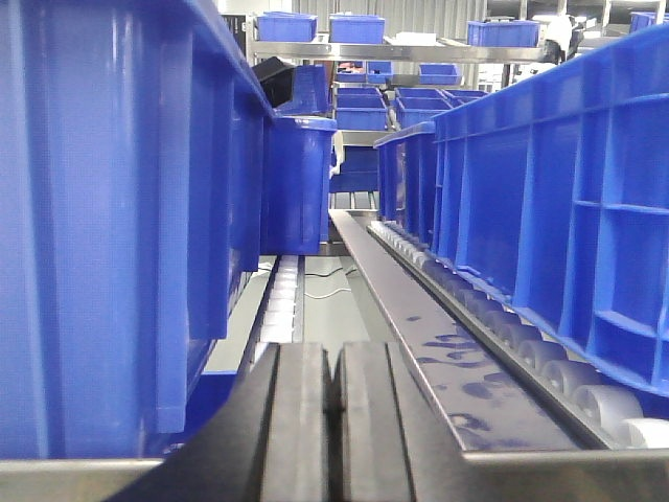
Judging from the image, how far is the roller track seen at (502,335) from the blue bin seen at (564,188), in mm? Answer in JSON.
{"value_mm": 107}

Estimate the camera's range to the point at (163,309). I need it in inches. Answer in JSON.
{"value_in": 8.0}

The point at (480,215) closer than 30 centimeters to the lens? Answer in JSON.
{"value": false}

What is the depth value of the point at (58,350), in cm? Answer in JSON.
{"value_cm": 17.8}

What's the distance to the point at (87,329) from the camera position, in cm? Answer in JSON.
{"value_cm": 18.0}

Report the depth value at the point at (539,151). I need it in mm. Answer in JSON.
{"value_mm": 337}

